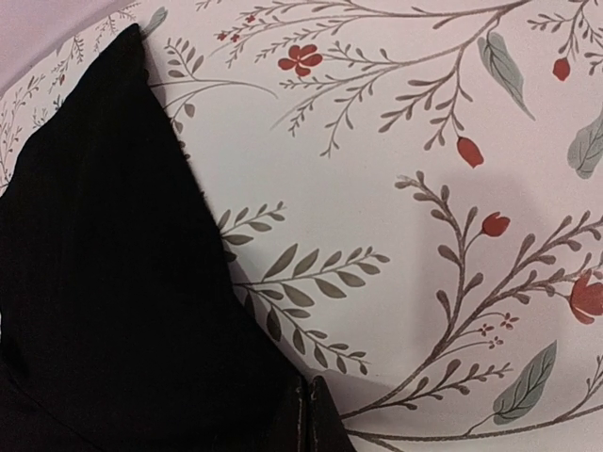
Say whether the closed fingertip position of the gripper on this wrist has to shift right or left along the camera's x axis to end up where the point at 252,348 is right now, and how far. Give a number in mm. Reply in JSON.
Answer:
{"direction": "left", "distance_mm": 18}

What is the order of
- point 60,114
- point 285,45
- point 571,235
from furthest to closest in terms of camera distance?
point 60,114 > point 285,45 > point 571,235

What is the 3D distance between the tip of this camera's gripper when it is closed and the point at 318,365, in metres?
0.008

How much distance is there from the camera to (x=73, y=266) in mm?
119

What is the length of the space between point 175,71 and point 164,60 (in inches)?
0.45

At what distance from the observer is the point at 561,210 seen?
7.8 cm

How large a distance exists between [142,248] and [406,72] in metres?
0.114

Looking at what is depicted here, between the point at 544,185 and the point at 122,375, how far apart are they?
168 mm

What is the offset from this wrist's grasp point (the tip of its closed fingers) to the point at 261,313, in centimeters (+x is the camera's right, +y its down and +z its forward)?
(-1.5, -2.3, 0.9)

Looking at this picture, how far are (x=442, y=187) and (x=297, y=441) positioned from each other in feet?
0.257

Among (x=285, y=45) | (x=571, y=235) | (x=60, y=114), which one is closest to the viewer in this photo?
(x=571, y=235)

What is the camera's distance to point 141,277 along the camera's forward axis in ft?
0.364

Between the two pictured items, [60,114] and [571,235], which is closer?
[571,235]

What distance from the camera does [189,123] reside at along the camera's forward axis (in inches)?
4.57

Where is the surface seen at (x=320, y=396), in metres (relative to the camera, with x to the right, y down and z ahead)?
(0.005, 0.047, 0.078)

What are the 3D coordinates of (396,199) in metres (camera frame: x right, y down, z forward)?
(0.028, -0.008, 0.093)

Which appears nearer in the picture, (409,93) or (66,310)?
(409,93)

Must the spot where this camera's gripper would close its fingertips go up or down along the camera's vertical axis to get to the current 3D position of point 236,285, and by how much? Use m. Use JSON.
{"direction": "up", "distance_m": 0.032}

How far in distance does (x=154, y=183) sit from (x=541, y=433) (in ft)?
0.558

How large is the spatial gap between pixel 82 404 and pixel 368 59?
0.188 metres

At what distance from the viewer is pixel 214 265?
10.7 cm

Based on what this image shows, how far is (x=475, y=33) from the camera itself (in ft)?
0.288

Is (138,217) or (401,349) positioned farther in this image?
(138,217)

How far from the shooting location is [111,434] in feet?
0.346

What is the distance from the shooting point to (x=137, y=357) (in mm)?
107

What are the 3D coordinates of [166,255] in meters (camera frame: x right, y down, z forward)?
(-0.050, 0.011, 0.111)

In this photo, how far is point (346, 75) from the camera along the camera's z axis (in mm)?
100
